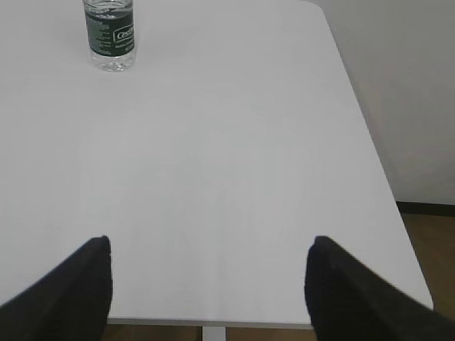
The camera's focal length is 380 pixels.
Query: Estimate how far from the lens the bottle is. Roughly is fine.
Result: 18 inches.
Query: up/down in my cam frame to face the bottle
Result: Up.
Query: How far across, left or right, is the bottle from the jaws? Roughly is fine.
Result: Left: 4 inches.
